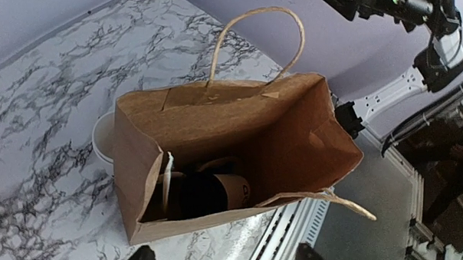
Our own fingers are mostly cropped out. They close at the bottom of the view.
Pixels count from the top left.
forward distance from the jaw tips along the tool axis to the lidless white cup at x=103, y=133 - 272 millimeters.
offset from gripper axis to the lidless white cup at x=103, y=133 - 189 millimeters left; 84 millimeters down.
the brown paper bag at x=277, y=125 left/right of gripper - Right.
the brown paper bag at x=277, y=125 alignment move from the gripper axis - 84 millimeters right; 82 millimeters down.
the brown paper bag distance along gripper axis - 299 millimeters.
